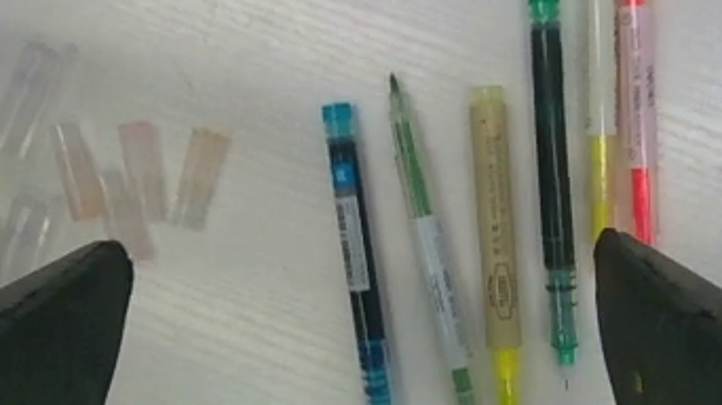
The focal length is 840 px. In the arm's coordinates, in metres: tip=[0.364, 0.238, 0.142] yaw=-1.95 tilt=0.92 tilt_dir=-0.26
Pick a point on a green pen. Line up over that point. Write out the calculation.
Green pen: pixel (433, 258)
Where the gripper would land: (430, 223)
Gap right in the picture ≈ 0.001 m
Gap up in the picture ≈ -0.010 m
Picture right, in the arm's axes = (cos(yaw), sin(yaw)) = (cos(-1.95), sin(-1.95)) = (-0.370, -0.929)
Picture up, in the arm's axes = (-sin(yaw), cos(yaw)) = (0.929, -0.370)
Move = gap right · picture right + gap up · picture up = 0.001 · (-0.370, -0.929) + (-0.010) · (0.929, -0.370) = (-0.010, 0.003) m
Target = tip + move = (0.364, 0.238) + (-0.010, 0.003) = (0.354, 0.241) m
Length of the move = √((-0.010)² + 0.003²) = 0.010 m
Already lined up (within 0.02 m)? 0.010 < 0.02, so yes
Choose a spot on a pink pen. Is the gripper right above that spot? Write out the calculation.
Pink pen: pixel (634, 15)
Where the gripper would land: (430, 223)
Gap right in the picture ≈ 0.062 m
Gap up in the picture ≈ 0.061 m
Picture right, in the arm's axes = (cos(yaw), sin(yaw)) = (cos(-1.95), sin(-1.95)) = (-0.370, -0.929)
Picture up, in the arm's axes = (-sin(yaw), cos(yaw)) = (0.929, -0.370)
Move = gap right · picture right + gap up · picture up = 0.062 · (-0.370, -0.929) + 0.061 · (0.929, -0.370) = (0.034, -0.080) m
Target = tip + move = (0.364, 0.238) + (0.034, -0.080) = (0.398, 0.158) m
Length of the move = √(0.034² + (-0.080)²) = 0.087 m
Lined up (within 0.02 m)? 0.087 ≥ 0.02, so no
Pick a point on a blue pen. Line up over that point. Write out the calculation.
Blue pen: pixel (338, 121)
Where the gripper would land: (430, 223)
Gap right in the picture ≈ -0.028 m
Gap up in the picture ≈ 0.032 m
Picture right, in the arm's axes = (cos(yaw), sin(yaw)) = (cos(-1.95), sin(-1.95)) = (-0.370, -0.929)
Picture up, in the arm's axes = (-sin(yaw), cos(yaw)) = (0.929, -0.370)
Move = gap right · picture right + gap up · picture up = -0.028 · (-0.370, -0.929) + 0.032 · (0.929, -0.370) = (0.040, 0.014) m
Target = tip + move = (0.364, 0.238) + (0.040, 0.014) = (0.404, 0.252) m
Length of the move = √(0.040² + 0.014²) = 0.042 m
Already lined up (within 0.02 m)? 0.042 ≥ 0.02, so no
